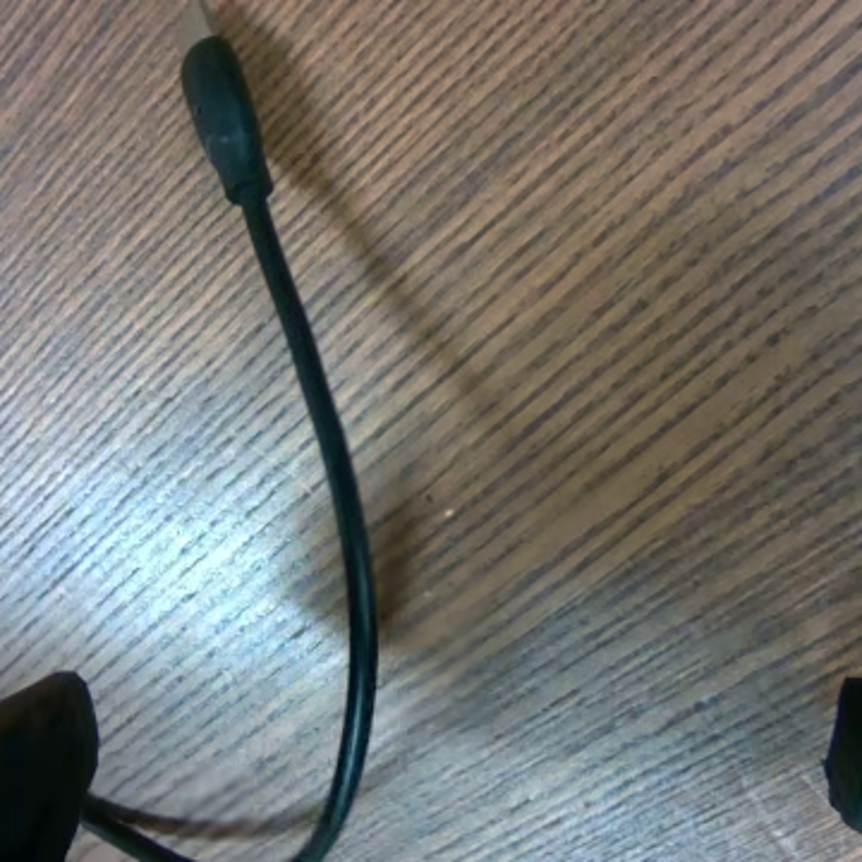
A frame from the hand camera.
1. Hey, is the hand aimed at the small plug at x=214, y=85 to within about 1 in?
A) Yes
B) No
B
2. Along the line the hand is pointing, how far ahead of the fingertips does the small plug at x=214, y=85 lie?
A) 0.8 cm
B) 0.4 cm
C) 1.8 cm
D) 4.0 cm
D
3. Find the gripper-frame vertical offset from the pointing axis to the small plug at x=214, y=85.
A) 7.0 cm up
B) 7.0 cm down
A
